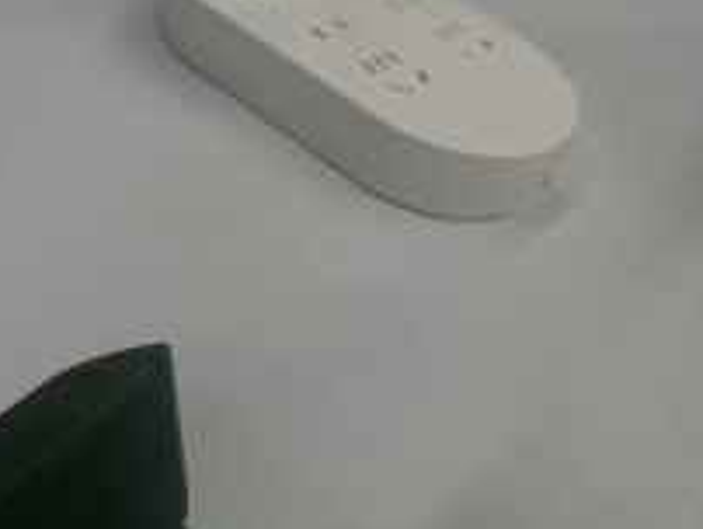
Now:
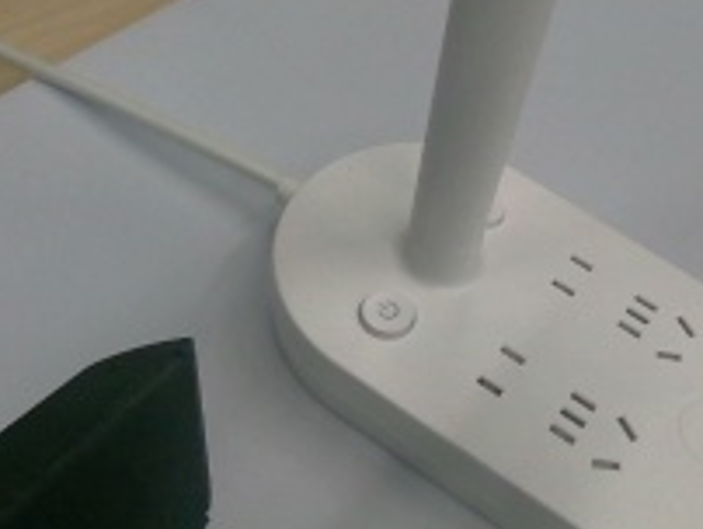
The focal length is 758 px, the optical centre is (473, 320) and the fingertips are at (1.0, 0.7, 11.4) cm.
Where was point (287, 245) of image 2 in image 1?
out of view
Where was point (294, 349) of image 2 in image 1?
[170, 10]
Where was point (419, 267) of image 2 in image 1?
out of view
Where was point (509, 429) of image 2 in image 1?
[328, 56]
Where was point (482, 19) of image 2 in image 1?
out of view
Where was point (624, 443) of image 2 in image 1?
[417, 82]
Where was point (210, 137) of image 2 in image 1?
out of view
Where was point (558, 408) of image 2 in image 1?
[370, 55]
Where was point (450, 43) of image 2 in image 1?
out of view
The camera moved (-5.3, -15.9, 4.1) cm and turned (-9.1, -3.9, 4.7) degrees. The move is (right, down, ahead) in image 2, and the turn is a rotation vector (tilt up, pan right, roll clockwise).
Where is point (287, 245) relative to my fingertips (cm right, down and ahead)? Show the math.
Match in image 1: out of view, so can't triangulate
Estimated depth ≈ 22.7 cm
Right of the camera = (x − centre x) × depth / focal length = (287 − 473) × 22.7 / 758 = -5.6 cm
Down from the camera = (y − centre y) × depth / focal length = (245 − 320) × 22.7 / 758 = -2.2 cm
Offset = (right, down, depth) − fingertips = (-5.6, -2.2, 22.7) − (1.0, 0.7, 11.4) = (-6.6, -2.9, 11.3) cm
Would the fingertips close on that exact spot? no
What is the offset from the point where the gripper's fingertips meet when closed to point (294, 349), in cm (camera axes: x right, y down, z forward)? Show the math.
Match in image 1: (170, 10)
Lens distortion: small
Without the rotation = (170, 10) rotated by (9.1, 3.9, -4.7) degrees = (177, -104)
Disparity in y = -104 − 349 = -453 px
Pixels from centre = -104 − 320 = -424 px
Depth = (focal length × move down − pixels from centre × move ahead) / disparity = (758 × (-15.9) − (-424) × 4.1) / (-453) = (-12052.2 − (-1738.4)) / (-453) = -10313.8 / (-453) = 22.8 cm
Right of the camera = (x − centre x) × depth / focal length = (294 − 473) × 22.8 / 758 = -5.4 cm
Down from the camera = (y − centre y) × depth / focal length = (349 − 320) × 22.8 / 758 = 0.9 cm
Offset = (right, down, depth) − fingertips = (-5.4, 0.9, 22.8) − (1.0, 0.7, 11.4) = (-6.4, 0.2, 11.4) cm
Would the fingertips close on that exact spot? no
